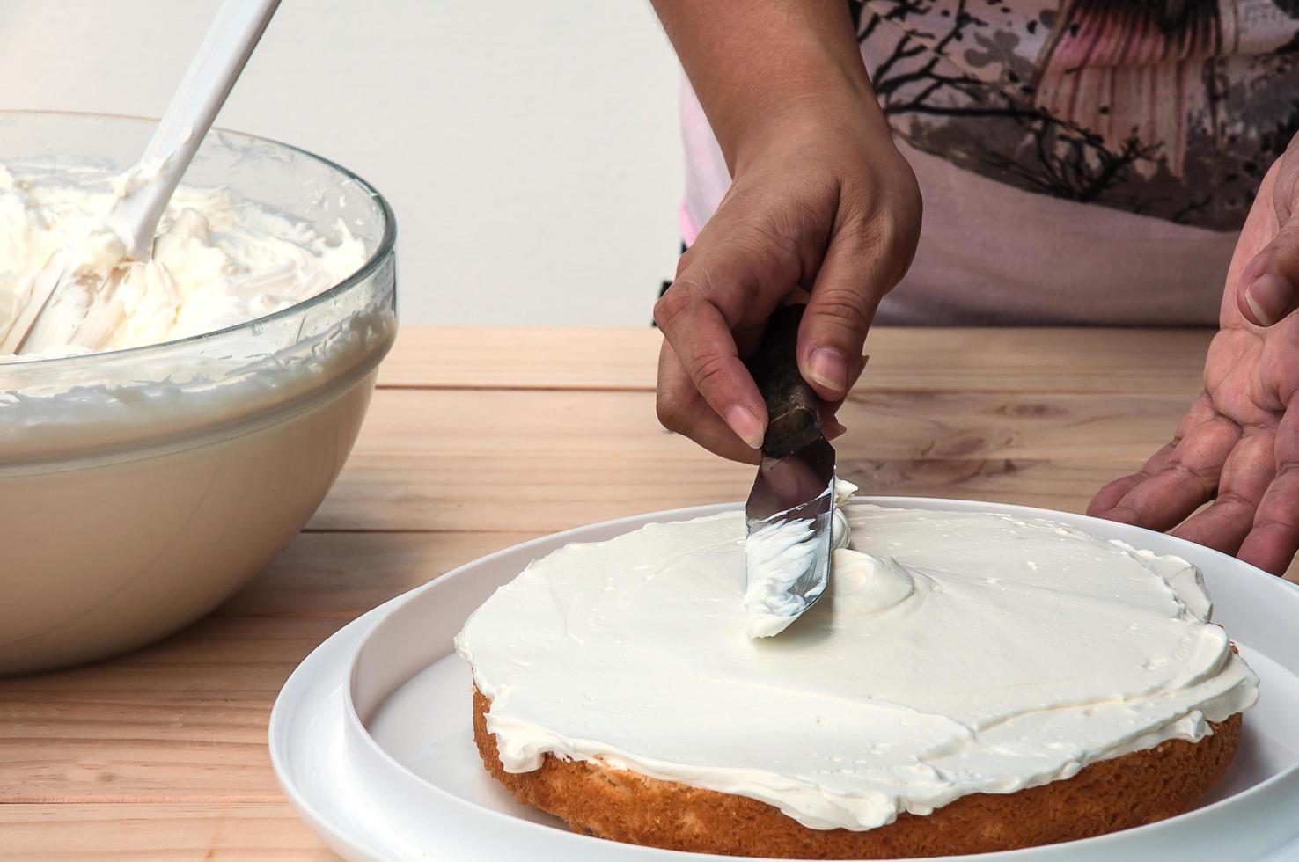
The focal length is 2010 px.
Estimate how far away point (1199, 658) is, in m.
0.541
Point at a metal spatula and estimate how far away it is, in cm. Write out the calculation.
Position in the image: (786, 490)
Opposite edges: (783, 630), (791, 305)
Apparent size = √((791 − 783)² + (630 − 305)²) = 325 px
Real size ≈ 9.8 cm
Depth = focal length × real size / apparent size = 2010 × 9.8 / 325 = 60.6 cm
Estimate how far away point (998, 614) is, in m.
0.559
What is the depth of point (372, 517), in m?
0.748
